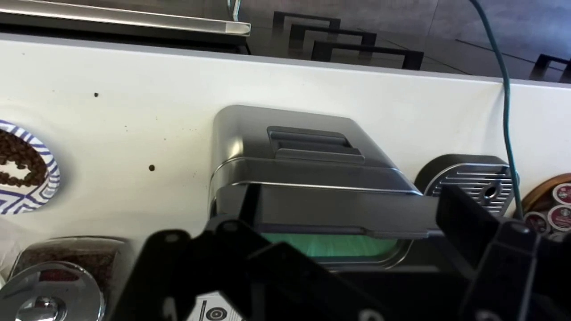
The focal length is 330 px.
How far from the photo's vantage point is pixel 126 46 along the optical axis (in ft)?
1.42

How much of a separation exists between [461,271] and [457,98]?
0.911ft

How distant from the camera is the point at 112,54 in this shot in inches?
16.72

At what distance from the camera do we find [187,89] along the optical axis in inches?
18.22

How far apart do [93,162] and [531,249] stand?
537 millimetres

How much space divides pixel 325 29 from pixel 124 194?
571mm

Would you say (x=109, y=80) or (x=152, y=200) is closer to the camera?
(x=109, y=80)

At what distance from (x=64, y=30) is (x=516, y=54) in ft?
4.04

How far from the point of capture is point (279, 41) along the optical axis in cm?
74.4

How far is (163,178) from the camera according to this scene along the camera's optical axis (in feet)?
1.73

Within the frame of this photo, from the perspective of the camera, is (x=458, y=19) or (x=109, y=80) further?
(x=458, y=19)

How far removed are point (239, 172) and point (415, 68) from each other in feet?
1.52

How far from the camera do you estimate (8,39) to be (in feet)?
1.31

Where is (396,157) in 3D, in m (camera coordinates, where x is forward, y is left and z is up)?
(0.589, -0.194, 0.009)

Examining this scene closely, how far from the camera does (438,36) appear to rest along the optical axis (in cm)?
137.8

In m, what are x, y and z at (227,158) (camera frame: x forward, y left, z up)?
(0.352, 0.066, 0.004)

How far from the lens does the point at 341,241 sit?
41.4 cm

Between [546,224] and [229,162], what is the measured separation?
0.63 m

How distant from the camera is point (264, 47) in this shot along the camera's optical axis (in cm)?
61.4

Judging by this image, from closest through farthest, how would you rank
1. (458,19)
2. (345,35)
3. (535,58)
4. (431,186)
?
(431,186), (345,35), (535,58), (458,19)

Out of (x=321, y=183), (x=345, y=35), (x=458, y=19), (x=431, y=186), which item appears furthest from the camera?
(x=458, y=19)

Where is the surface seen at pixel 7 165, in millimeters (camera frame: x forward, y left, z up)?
(466, 399, -4)

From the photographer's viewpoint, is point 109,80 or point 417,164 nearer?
point 109,80
